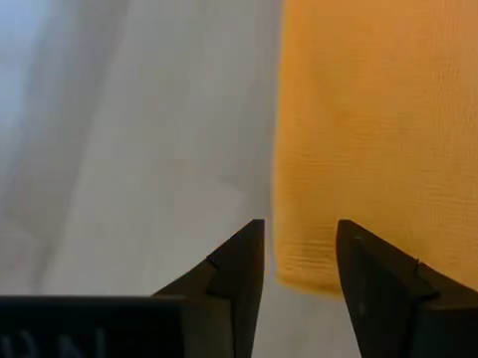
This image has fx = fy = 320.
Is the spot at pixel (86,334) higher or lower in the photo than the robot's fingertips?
lower
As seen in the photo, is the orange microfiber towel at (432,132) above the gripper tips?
yes
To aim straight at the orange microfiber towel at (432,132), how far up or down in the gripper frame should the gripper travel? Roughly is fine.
up 32 millimeters
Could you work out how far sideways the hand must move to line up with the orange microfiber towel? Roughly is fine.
right 48 millimeters
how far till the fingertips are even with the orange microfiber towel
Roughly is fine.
~20 millimeters
